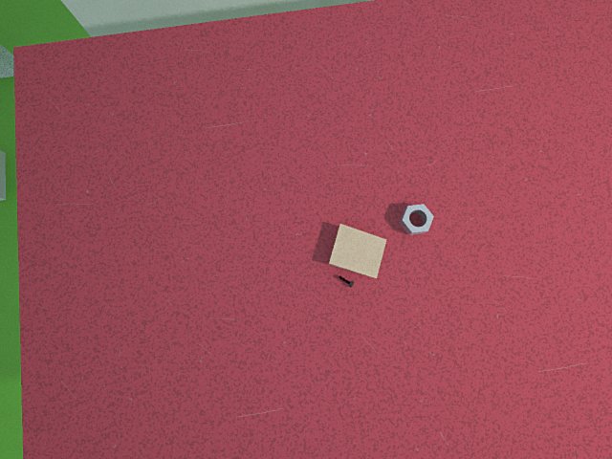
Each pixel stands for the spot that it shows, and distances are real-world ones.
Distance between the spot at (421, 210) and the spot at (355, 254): 9 cm
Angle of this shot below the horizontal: 80°
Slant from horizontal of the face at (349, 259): 16°
